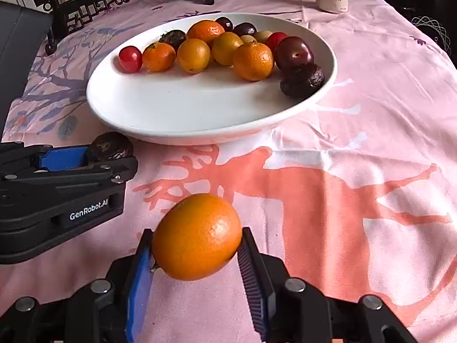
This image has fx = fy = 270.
[request] Does the width of the smooth oval orange fruit at (196, 238) exceed 0.8 inches? Reply YES or NO.
[reply] YES
[request] For the dark brown round fruit at (227, 24) and the smooth oval orange fruit at (196, 238), whose distance to the camera is larger?
[reply] dark brown round fruit
[request] I'd like to know the distance between the dark brown round fruit at (227, 24) and the red tomato at (129, 55). Use inches. Number only.
[reply] 5.1
